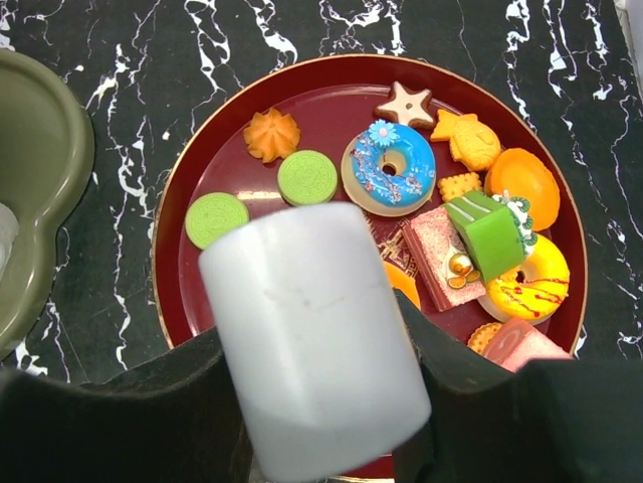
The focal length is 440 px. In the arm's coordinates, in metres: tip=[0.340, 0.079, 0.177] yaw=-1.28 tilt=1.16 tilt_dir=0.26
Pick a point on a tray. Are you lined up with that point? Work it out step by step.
Tray: at (329, 90)
Spot straight below the gripper: (329, 297)
Gap right in the image ≈ 0.004 m
Gap up in the image ≈ 0.194 m
Image right, in the arm's axes = (cos(yaw), sin(yaw)) = (cos(-1.28), sin(-1.28)) = (0.287, -0.958)
Image up, in the arm's axes = (-sin(yaw), cos(yaw)) = (0.958, 0.287)
Move = gap right × image right + gap up × image up = 0.004 × (0.287, -0.958) + 0.194 × (0.958, 0.287) = (0.187, 0.052) m
Goal = tip + move = (0.340, 0.079) + (0.187, 0.052) = (0.527, 0.131) m
Distance to move = √(0.187² + 0.052²) = 0.194 m
Lined up (within 0.02 m)? 0.194 ≥ 0.02, so no
